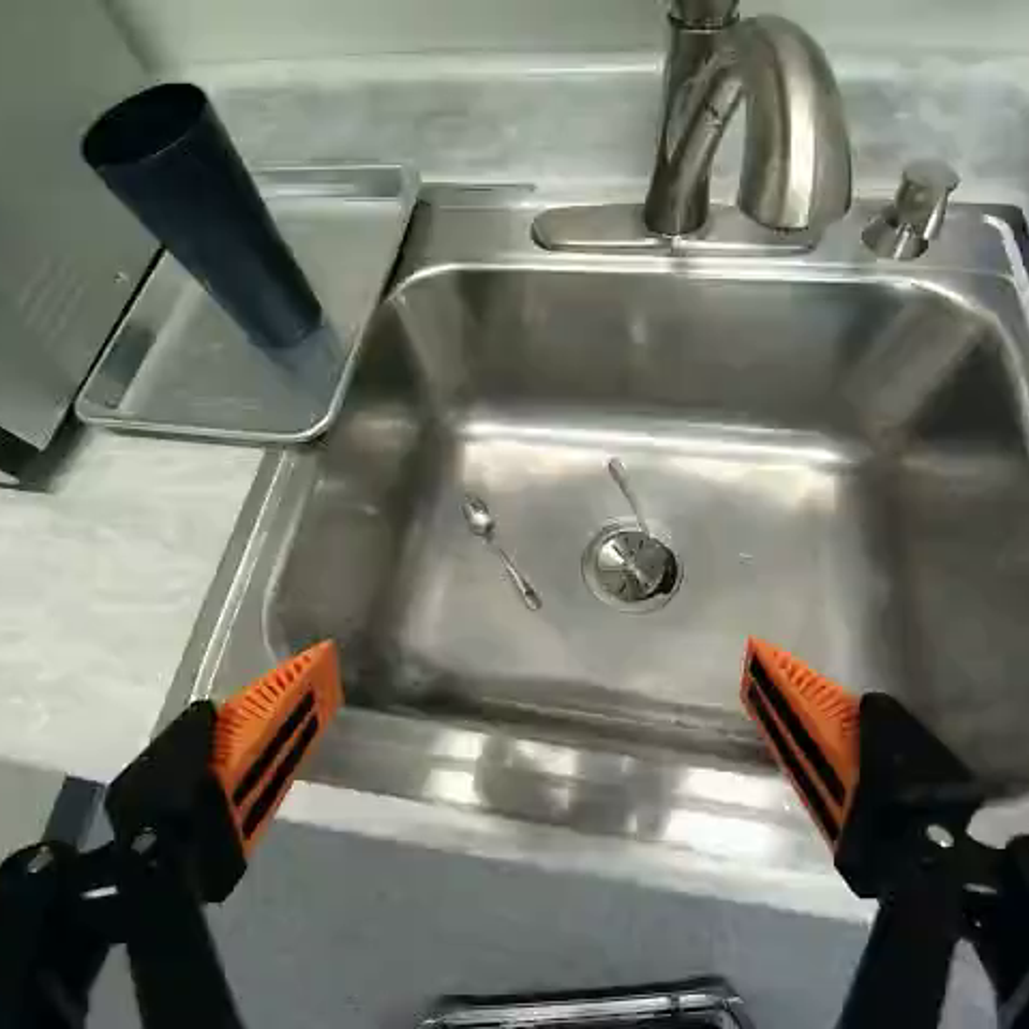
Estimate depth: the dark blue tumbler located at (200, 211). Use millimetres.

Depth: 342 mm.

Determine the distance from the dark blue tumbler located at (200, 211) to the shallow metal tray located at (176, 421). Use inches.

Close to 7 in.

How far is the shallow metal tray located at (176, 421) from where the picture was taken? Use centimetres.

44 cm.

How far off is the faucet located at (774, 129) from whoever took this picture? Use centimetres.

I'd say 23 cm.

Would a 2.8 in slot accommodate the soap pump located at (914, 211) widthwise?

yes

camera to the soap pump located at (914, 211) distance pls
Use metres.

It's roughly 0.40 m from the lens.

